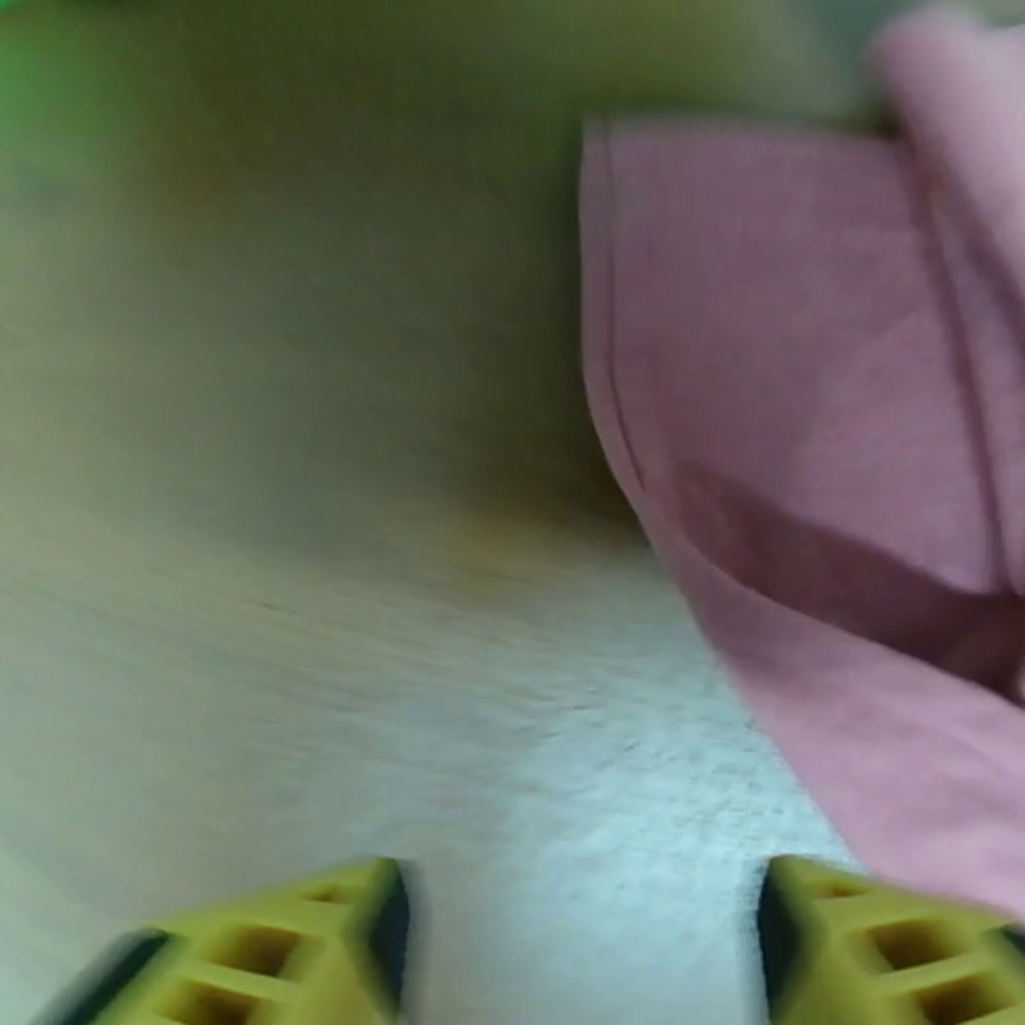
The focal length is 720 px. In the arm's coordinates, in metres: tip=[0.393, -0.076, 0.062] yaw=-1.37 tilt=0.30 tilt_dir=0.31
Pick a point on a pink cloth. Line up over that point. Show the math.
Pink cloth: pixel (944, 397)
Going straight down, the gripper lands at: (611, 733)
Error right in the picture ~ 0.062 m
Error up in the picture ~ 0.067 m
Picture right, in the arm's axes = (cos(yaw), sin(yaw)) = (cos(-1.37), sin(-1.37)) = (0.199, -0.980)
Picture up, in the arm's axes = (-sin(yaw), cos(yaw)) = (0.980, 0.199)
Move = error right * picture right + error up * picture up = 0.062 * (0.199, -0.980) + 0.067 * (0.980, 0.199) = (0.078, -0.047) m
Goal = tip + move = (0.393, -0.076) + (0.078, -0.047) = (0.471, -0.123) m
Length of the move = sqrt(0.078**2 + (-0.047)**2) = 0.091 m
Already lined up (within 0.02 m)? 0.091 >= 0.02, so no
